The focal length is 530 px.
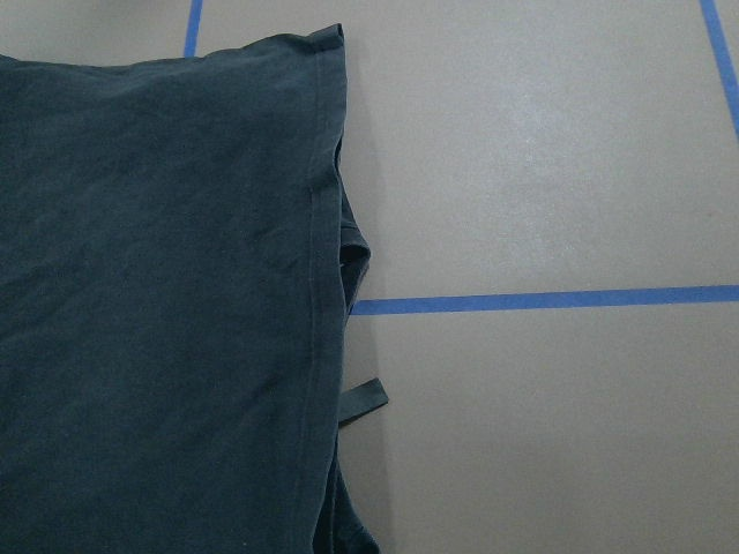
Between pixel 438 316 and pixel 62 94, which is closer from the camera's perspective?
pixel 438 316

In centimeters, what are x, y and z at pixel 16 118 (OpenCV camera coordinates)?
(-28.5, -12.6, 42.8)

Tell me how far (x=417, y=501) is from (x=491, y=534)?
4.2 centimetres

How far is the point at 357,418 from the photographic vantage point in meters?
0.315

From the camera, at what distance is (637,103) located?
368 mm

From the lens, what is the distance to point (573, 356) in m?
0.313

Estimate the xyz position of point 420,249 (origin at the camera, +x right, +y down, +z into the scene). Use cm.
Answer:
(3.3, -1.7, 34.9)

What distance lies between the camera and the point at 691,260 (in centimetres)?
32.4

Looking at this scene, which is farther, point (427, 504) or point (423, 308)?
point (423, 308)

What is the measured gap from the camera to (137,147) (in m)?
0.405

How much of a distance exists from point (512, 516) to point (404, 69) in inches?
12.28

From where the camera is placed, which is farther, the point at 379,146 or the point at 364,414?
the point at 379,146

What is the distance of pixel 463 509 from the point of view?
29.1cm

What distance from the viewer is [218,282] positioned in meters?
0.353

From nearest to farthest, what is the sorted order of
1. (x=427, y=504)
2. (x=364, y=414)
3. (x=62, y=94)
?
1. (x=427, y=504)
2. (x=364, y=414)
3. (x=62, y=94)

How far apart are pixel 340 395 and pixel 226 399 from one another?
0.070 metres

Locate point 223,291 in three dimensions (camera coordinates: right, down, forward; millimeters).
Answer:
(-97, 11, 350)

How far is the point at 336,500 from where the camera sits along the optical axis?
29.7 centimetres

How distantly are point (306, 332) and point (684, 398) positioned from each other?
0.220 meters

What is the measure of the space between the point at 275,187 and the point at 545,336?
20.6 centimetres

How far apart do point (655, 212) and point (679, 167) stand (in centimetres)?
3.8

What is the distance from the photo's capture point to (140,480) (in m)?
0.313

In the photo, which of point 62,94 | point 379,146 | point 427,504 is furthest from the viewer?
point 62,94
